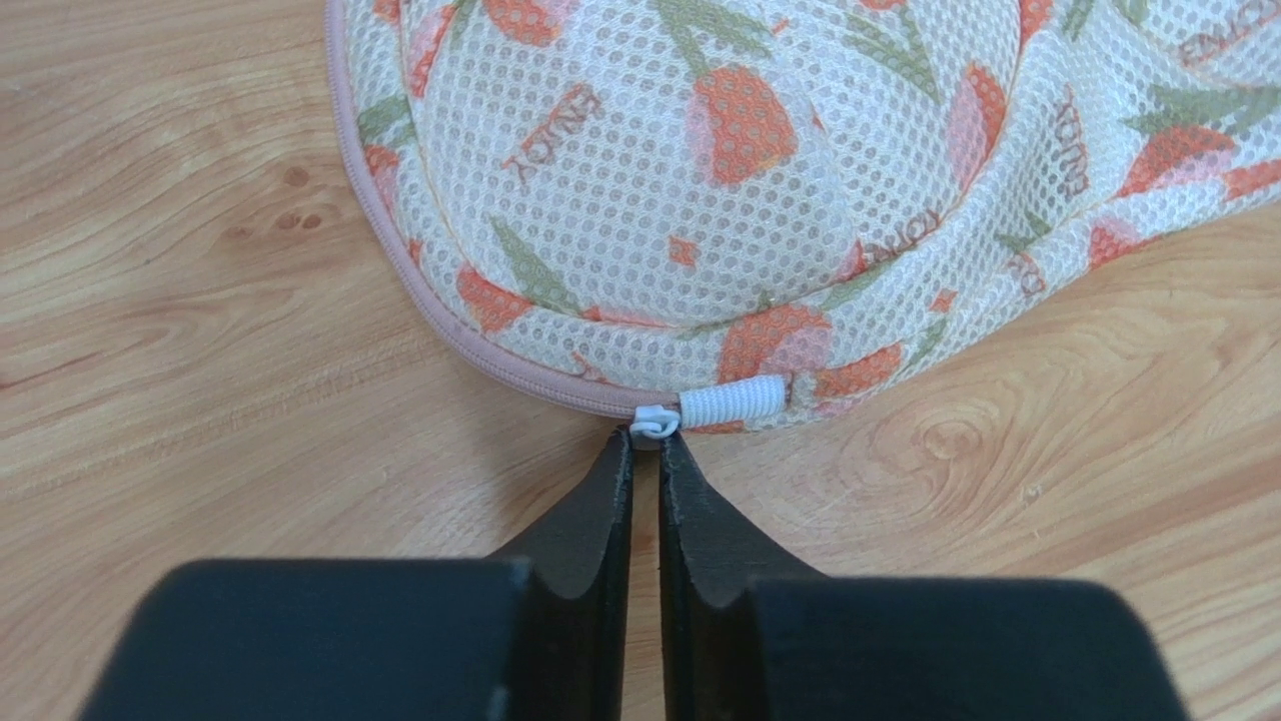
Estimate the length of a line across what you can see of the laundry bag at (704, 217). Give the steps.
Real size ≈ 20.2 cm
Endpoints: (369, 217), (1215, 217)
Size in the image = 1215 − 369 = 846 px
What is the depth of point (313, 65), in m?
0.154
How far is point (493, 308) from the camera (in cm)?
14.0
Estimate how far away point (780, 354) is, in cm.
13.6
